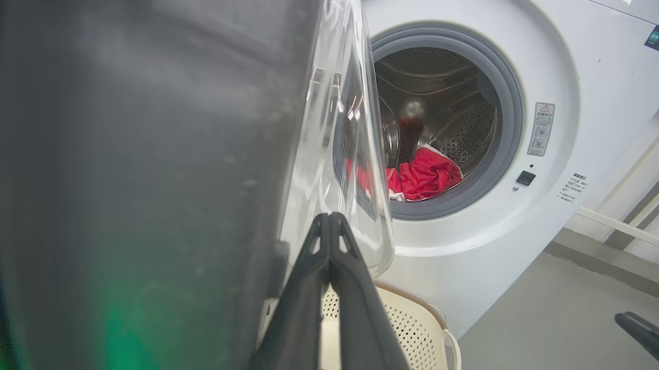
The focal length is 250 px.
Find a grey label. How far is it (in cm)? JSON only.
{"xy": [543, 121], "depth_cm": 36.4}
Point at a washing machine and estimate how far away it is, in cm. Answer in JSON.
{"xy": [522, 76], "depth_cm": 35.1}
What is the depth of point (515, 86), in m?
0.361
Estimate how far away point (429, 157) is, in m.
0.529
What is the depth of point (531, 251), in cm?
43.1
